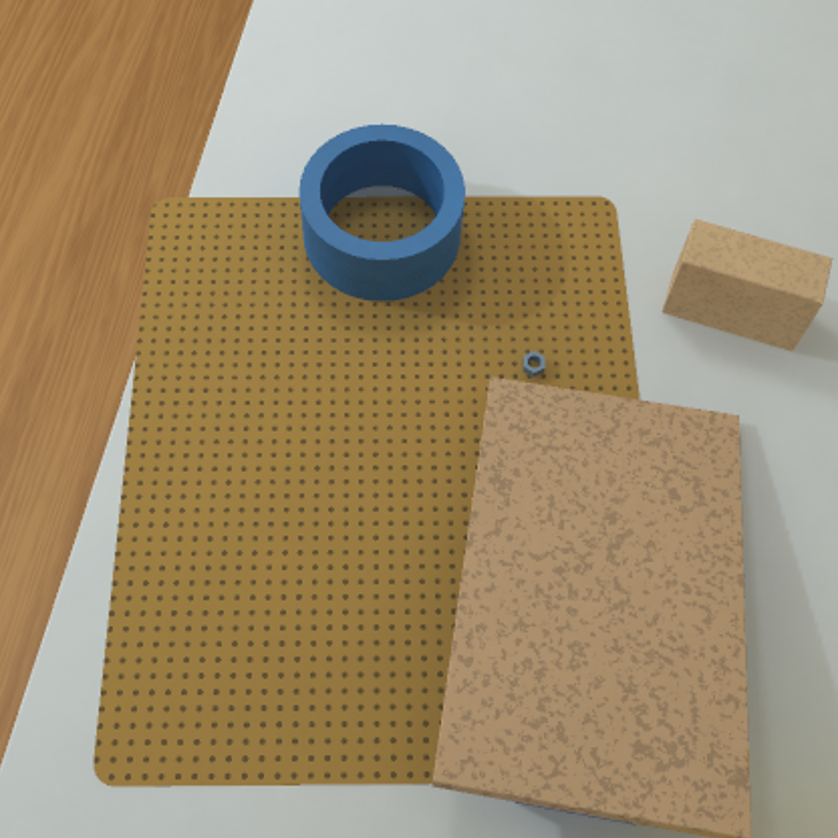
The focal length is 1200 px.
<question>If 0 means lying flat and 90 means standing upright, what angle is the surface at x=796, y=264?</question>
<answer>0°</answer>
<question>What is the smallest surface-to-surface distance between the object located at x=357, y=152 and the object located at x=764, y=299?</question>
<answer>13 cm</answer>
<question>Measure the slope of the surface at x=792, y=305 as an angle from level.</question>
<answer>89°</answer>
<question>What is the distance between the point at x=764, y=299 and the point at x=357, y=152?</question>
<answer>26 cm</answer>
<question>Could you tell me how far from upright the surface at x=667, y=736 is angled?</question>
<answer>79°</answer>
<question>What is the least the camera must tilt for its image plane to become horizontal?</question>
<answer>25°</answer>
